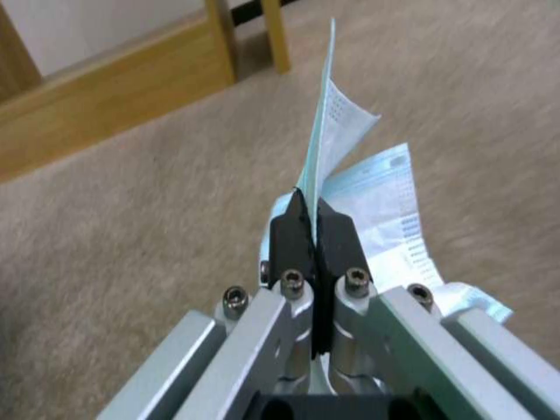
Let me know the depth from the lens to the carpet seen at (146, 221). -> 29.0 centimeters
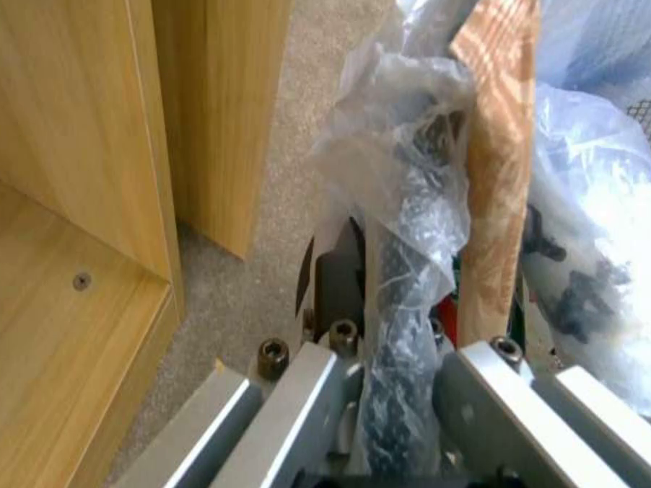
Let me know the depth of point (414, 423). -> 9.5 centimeters
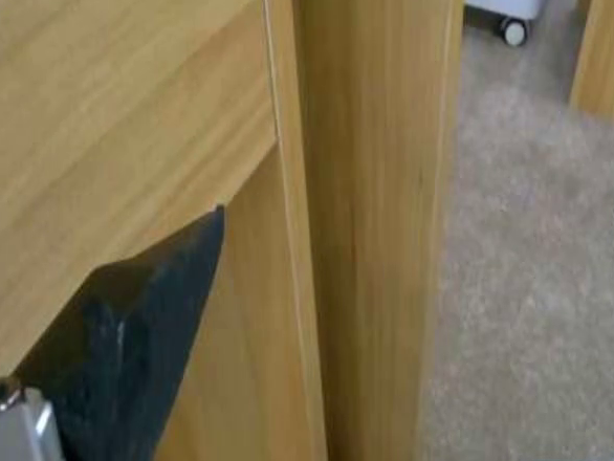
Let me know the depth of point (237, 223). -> 25.2 centimeters
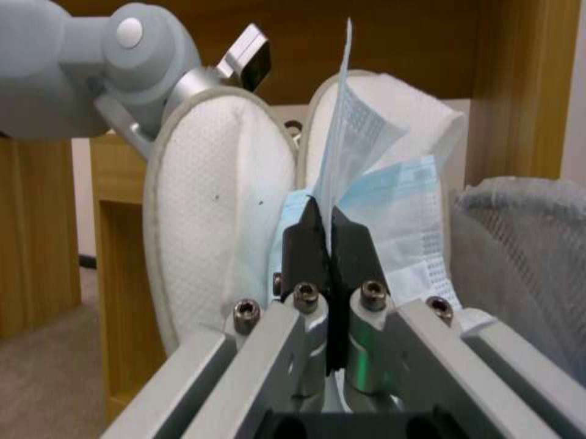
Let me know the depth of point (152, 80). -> 26.5 centimeters
